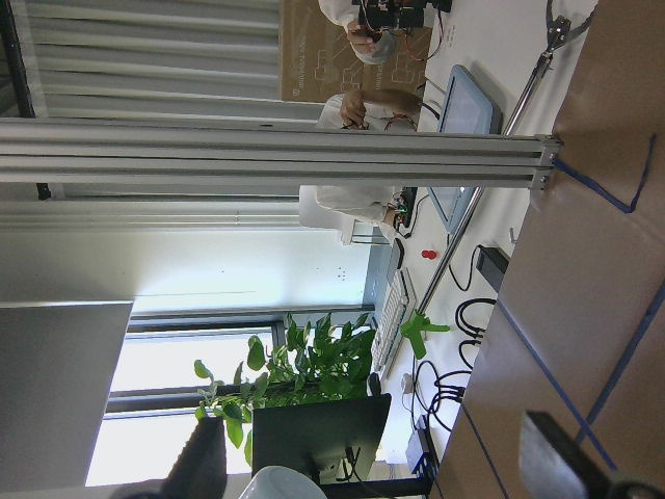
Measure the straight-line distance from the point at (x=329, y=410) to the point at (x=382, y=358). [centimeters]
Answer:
They're about 47.2 cm apart.
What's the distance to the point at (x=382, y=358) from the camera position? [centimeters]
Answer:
Around 151.7 cm.
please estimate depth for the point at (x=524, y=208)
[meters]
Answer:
The depth is 0.810 m.
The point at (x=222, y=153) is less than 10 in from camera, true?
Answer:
no
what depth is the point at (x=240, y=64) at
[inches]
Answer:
125.5 in, roughly.
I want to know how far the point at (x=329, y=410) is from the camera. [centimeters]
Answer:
Approximately 107.4 cm.
